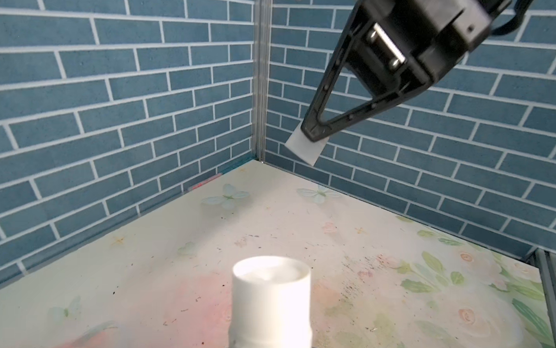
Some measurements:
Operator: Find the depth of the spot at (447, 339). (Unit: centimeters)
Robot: The spot at (447, 339) sits about 37 centimeters away.
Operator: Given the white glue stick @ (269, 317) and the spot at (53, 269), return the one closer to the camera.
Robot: The white glue stick @ (269, 317), it seems.
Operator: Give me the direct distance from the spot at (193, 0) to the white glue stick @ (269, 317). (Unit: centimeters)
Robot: Just about 64 centimeters.
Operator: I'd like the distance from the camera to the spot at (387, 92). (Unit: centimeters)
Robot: Looks like 18 centimeters.
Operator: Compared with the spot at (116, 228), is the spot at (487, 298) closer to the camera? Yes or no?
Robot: Yes.
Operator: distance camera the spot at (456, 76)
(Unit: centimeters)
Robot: Estimated at 56 centimeters.
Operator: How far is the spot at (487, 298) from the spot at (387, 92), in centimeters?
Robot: ~46 centimeters
